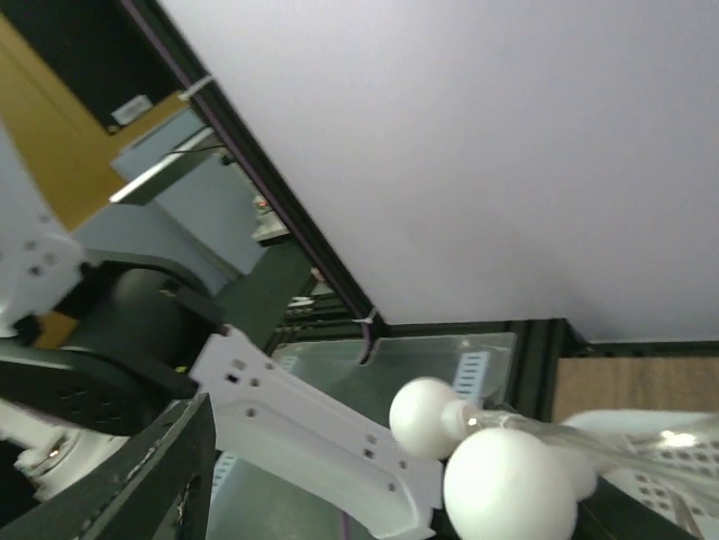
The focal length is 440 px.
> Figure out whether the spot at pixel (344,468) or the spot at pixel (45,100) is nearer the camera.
the spot at pixel (344,468)
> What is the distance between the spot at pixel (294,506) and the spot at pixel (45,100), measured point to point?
approximately 325.3 cm
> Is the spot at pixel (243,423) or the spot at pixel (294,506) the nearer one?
the spot at pixel (243,423)
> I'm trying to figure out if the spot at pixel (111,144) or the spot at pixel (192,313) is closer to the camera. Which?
the spot at pixel (192,313)
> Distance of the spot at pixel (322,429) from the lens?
approximately 28.2 cm
